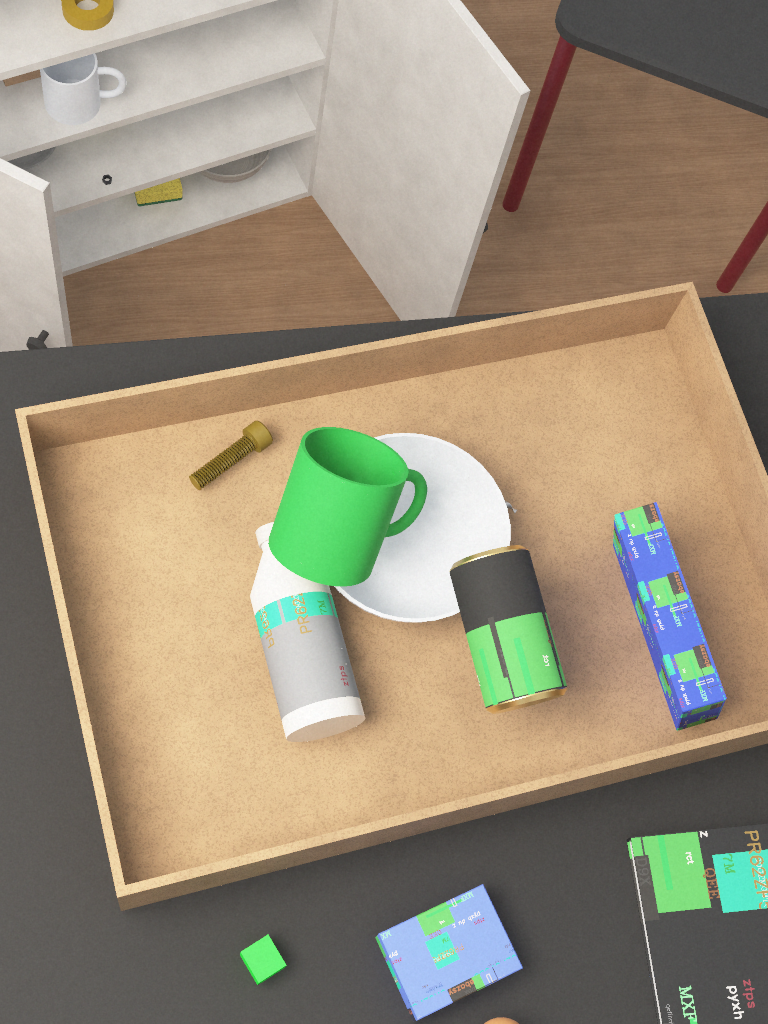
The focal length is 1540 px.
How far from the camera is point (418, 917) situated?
1.181m

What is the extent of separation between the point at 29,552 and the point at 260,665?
0.215 metres

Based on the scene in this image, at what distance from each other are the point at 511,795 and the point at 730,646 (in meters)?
0.267

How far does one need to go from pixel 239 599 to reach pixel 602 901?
384mm

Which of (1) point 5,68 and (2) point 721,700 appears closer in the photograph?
(2) point 721,700

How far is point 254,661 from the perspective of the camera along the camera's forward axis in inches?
49.80

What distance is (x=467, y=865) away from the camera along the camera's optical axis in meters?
1.227

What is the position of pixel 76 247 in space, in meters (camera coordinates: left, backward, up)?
(0.484, -2.417, 0.416)

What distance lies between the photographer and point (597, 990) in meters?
1.203

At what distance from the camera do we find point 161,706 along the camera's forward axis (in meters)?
1.242

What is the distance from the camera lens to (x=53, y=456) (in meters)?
1.311

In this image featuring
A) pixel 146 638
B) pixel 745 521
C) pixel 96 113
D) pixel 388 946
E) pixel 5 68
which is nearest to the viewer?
pixel 388 946

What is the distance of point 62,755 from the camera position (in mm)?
1220

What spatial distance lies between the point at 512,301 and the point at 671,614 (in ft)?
4.372

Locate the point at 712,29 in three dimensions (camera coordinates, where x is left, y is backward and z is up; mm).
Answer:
(-463, -2163, 679)

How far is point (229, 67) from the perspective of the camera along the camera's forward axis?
85.39 inches

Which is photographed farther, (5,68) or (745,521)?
(5,68)
